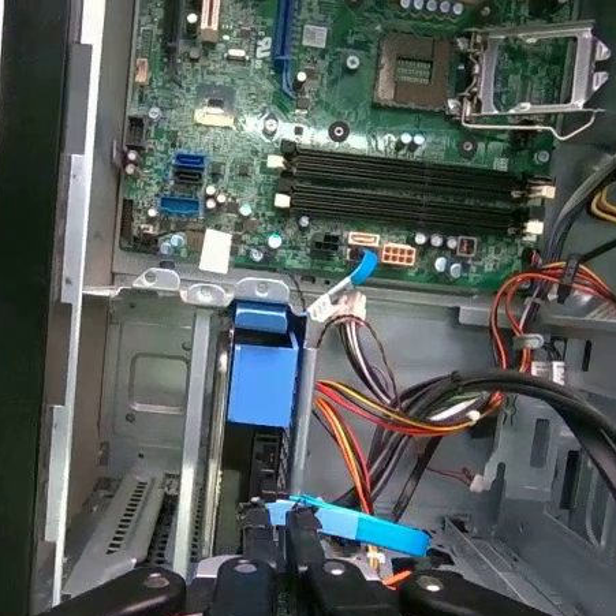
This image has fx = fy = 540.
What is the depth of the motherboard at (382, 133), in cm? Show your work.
Actual size ≈ 24.7 cm
Edges: (127, 113), (551, 147)
Size in pixels = √((551 - 127)² + (147 - 113)²) = 425 px
Distance = focal length · actual size / size in pixels = 540 · 24.7 / 425 = 31.4 cm
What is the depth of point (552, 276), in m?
0.287
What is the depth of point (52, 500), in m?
0.171
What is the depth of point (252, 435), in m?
0.186
